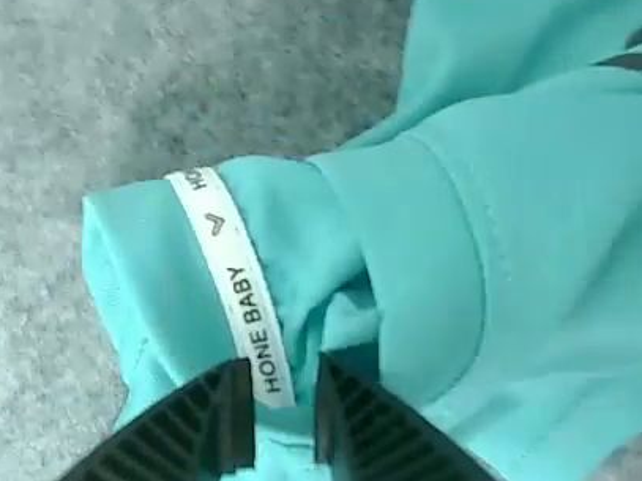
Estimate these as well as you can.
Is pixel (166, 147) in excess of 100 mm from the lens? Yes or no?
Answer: yes
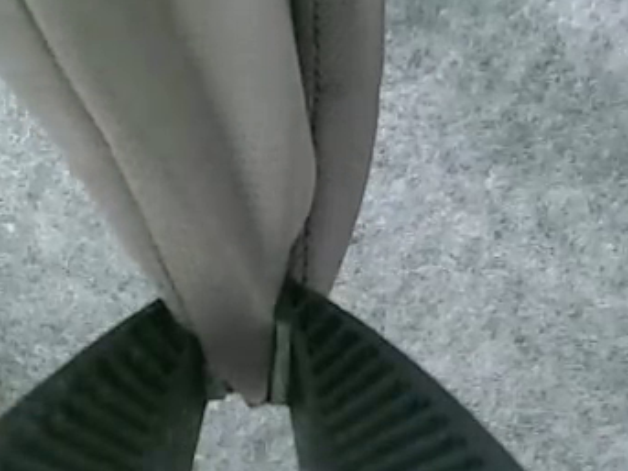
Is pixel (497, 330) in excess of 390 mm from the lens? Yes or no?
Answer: no
